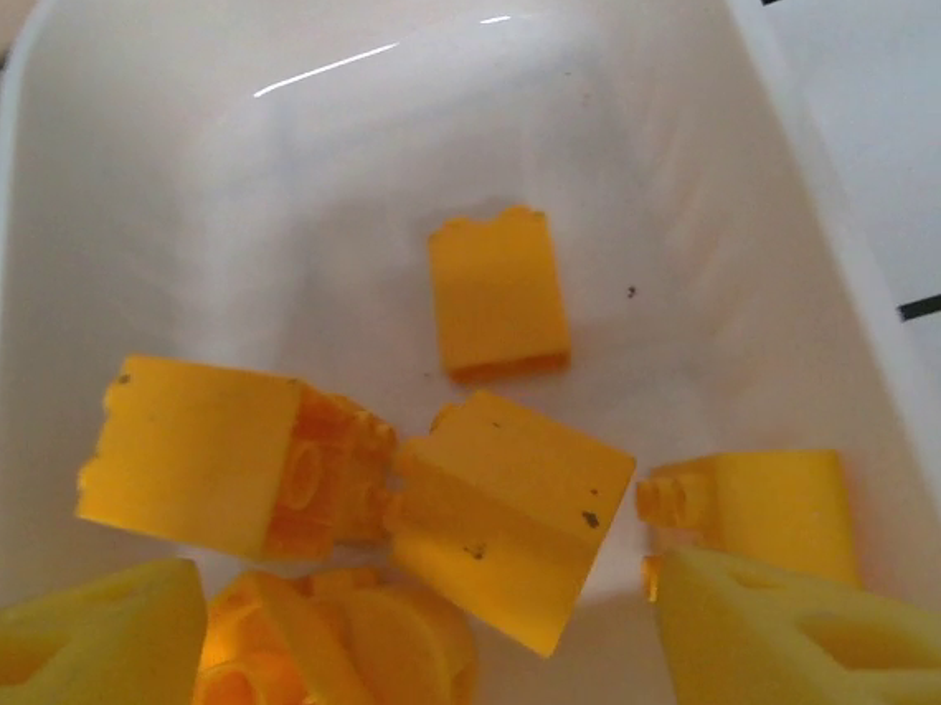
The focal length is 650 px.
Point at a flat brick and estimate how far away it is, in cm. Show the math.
Position in the image: (499, 294)
Edges: (487, 220), (509, 375)
Size in the image = sqrt((509 - 487)^2 + (375 - 220)^2) = 157 px
True size ≈ 4.1 cm
Distance from the camera = focal length * true size / size in the image = 650 * 4.1 / 157 = 17.0 cm
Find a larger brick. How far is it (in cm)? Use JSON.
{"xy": [512, 509], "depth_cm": 12.4}
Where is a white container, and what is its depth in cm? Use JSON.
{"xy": [42, 195], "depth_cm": 15.5}
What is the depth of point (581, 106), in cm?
19.0
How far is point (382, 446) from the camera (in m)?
0.145
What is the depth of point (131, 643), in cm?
7.3
